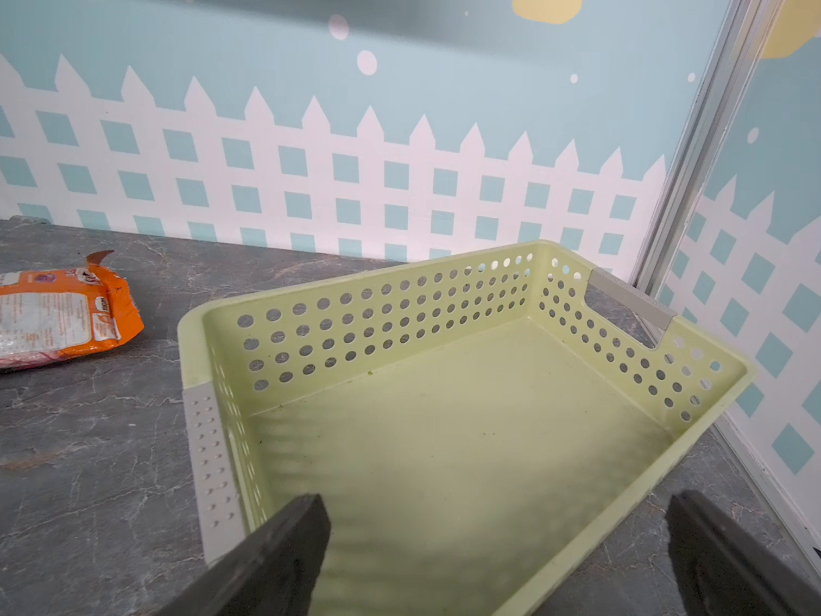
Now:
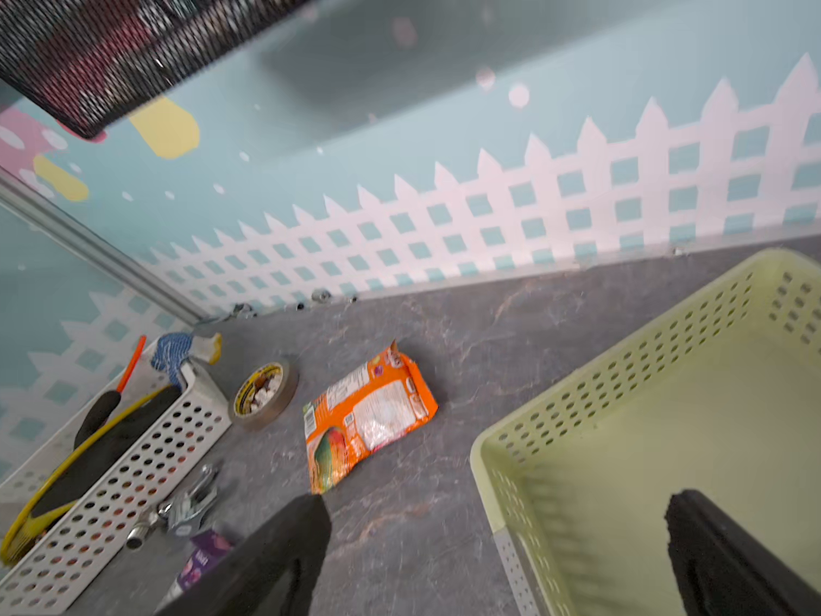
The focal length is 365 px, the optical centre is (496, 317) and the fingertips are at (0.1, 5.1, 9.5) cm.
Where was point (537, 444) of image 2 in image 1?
[288, 364]
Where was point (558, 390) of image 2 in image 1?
[317, 287]
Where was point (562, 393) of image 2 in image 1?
[320, 294]
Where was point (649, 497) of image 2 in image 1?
[404, 435]
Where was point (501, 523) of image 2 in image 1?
[205, 378]
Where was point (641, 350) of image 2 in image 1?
[419, 288]
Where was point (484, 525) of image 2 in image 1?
[162, 474]
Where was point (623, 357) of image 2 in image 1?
[398, 285]
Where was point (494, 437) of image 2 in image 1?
[229, 312]
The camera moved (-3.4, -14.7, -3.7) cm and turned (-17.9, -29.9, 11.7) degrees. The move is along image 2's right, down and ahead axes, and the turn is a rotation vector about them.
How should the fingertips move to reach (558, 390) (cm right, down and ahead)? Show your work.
Match in image 1: (317, 287)
Lens distortion: small
With the camera's turn undone = (317, 287) rotated by (17.9, 29.9, -11.7) degrees = (502, 191)
Shift in y = 191 - 390 = -199 px
Pixels from centre = 191 - 317 = -126 px
Depth = (focal length * move down - pixels from centre * move ahead) / shift = (365 * (-14.7) - (-126) * (-3.7)) / (-199) = (-5365.5 - 466.2) / (-199) = -5831.7 / (-199) = 29.3 cm
Right of the camera: about 5.0 cm
Down from the camera: about 5.5 cm
Offset = (right, down, depth) - fingertips = (5.0, 5.5, 29.3) - (0.1, 5.1, 9.5) = (4.9, 0.4, 19.8) cm
Would the fingertips close on that exact spot? no
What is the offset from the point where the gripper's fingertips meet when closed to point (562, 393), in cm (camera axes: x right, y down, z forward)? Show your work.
Match in image 1: (320, 294)
Lens distortion: small
With the camera's turn undone = (320, 294) rotated by (17.9, 29.9, -11.7) degrees = (506, 197)
Shift in y = 197 - 393 = -196 px
Pixels from centre = 197 - 317 = -120 px
Depth = (focal length * move down - pixels from centre * move ahead) / shift = (365 * (-14.7) - (-120) * (-3.7)) / (-196) = (-5365.5 - 444) / (-196) = -5809.5 / (-196) = 29.6 cm
Right of the camera: about 5.3 cm
Down from the camera: about 5.7 cm
Offset = (right, down, depth) - fingertips = (5.3, 5.7, 29.6) - (0.1, 5.1, 9.5) = (5.2, 0.6, 20.1) cm
Would the fingertips close on that exact spot? no
